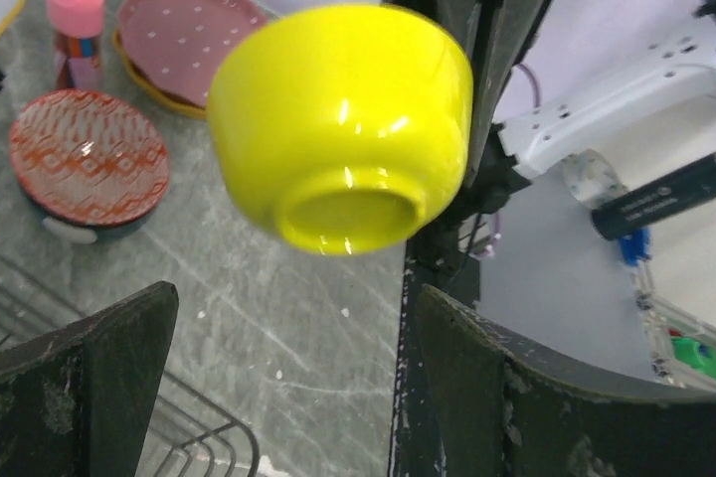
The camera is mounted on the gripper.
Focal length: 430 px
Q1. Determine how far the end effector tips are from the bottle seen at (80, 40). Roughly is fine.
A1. 35 cm

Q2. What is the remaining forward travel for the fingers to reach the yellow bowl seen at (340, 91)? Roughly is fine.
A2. 4 cm

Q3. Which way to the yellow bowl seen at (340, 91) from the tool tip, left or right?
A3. right

